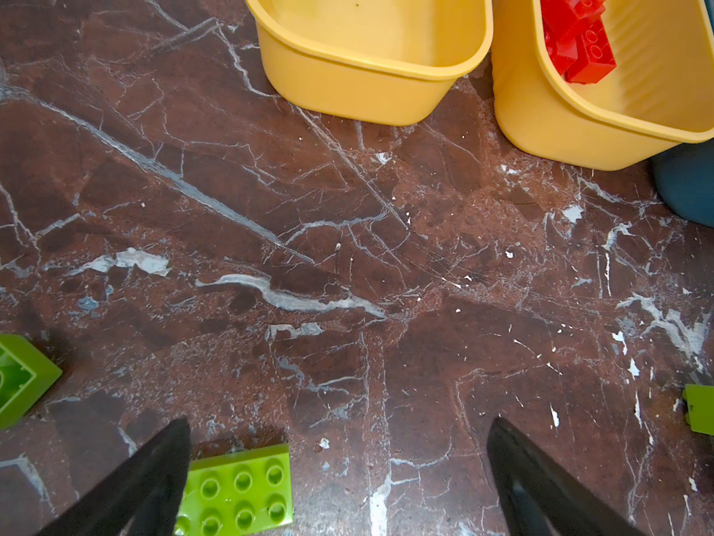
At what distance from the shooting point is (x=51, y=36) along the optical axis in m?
0.201

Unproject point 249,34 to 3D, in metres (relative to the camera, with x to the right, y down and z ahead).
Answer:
(-0.088, -0.178, 0.239)

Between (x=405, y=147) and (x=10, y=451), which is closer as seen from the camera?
(x=10, y=451)

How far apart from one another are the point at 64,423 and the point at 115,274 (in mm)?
80

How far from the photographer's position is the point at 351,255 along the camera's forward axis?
21.7cm

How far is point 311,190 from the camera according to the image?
0.221 metres

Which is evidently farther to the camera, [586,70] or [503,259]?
[586,70]

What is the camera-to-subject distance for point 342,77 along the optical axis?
0.626 ft

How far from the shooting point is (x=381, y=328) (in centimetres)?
21.0

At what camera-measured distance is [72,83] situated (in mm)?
197

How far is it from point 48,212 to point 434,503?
0.969ft

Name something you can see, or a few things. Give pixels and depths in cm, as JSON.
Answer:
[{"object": "green lego", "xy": [238, 492], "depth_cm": 15.1}]

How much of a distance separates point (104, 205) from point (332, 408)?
0.191 m

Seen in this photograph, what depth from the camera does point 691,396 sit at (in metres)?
0.247

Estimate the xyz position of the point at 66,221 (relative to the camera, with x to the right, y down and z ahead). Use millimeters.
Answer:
(-183, -27, 178)

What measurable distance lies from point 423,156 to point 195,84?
184 millimetres

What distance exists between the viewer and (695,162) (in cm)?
26.7

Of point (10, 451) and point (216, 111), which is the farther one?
point (216, 111)
